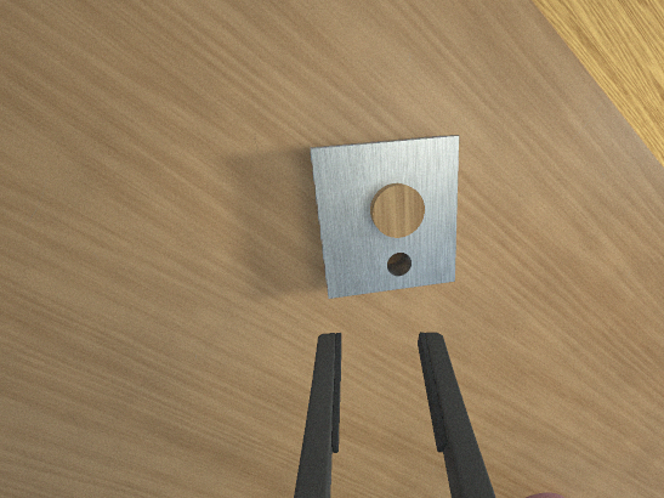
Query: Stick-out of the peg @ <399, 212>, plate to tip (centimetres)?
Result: approximately 0.9 cm
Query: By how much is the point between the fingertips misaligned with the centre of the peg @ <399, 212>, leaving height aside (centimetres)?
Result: approximately 4.2 cm
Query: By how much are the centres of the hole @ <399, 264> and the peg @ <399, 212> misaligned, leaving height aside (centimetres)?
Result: approximately 3.7 cm
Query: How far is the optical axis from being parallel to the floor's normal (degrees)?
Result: approximately 18°
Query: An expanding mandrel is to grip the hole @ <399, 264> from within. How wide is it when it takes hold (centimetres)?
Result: approximately 1.7 cm
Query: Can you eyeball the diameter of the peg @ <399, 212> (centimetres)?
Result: approximately 3.2 cm
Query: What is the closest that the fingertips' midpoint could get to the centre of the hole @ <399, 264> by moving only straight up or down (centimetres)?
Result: approximately 3.3 cm
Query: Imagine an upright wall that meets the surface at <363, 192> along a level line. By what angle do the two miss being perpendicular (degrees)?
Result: approximately 0°
